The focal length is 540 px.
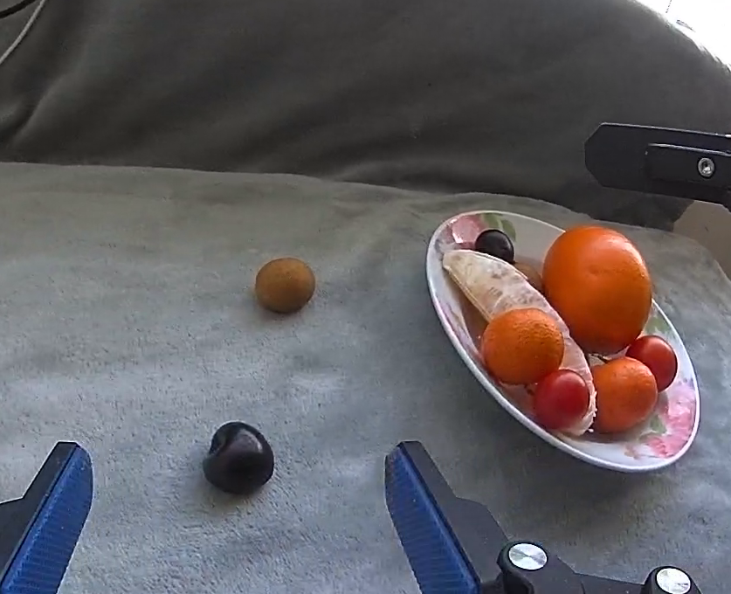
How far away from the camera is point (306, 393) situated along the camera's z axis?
0.716 ft

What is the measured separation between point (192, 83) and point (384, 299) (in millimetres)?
179

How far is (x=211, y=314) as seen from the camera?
0.23 meters

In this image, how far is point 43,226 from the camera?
9.04 inches

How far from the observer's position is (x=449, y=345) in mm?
267

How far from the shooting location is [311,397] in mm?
217

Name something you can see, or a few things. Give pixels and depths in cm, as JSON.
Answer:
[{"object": "brown longan", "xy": [286, 283], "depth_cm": 23.7}]

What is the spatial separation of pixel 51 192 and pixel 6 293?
78 mm

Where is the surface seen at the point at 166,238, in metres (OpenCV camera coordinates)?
(-0.099, -0.030, 0.254)

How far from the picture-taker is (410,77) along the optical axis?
347 mm

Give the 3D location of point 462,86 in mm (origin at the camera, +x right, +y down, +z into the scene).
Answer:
(75, -149, 363)

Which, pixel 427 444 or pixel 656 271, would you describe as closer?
pixel 427 444

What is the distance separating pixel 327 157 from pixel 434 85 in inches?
3.68

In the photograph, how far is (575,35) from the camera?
0.36 meters

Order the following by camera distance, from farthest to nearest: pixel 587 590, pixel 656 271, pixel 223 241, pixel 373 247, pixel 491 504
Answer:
1. pixel 656 271
2. pixel 373 247
3. pixel 223 241
4. pixel 491 504
5. pixel 587 590

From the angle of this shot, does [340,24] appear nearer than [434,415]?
No

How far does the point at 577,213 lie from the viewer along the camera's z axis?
0.45 m

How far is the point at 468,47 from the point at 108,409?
319 millimetres
